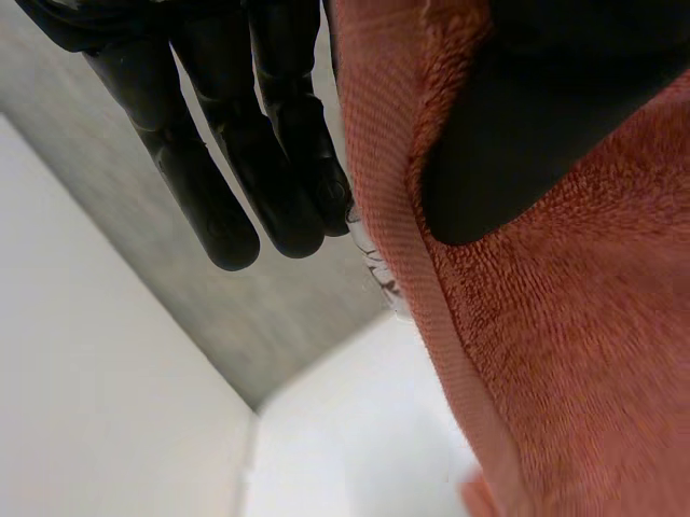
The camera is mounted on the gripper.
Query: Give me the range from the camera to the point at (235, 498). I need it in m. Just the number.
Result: 0.493
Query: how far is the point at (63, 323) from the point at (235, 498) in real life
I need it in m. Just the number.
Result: 0.276
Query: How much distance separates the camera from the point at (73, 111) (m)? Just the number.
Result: 0.597
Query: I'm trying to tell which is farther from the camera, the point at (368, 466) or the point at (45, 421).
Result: point at (368, 466)
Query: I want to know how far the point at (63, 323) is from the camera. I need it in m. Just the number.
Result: 0.444
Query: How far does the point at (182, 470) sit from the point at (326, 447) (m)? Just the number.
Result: 0.157
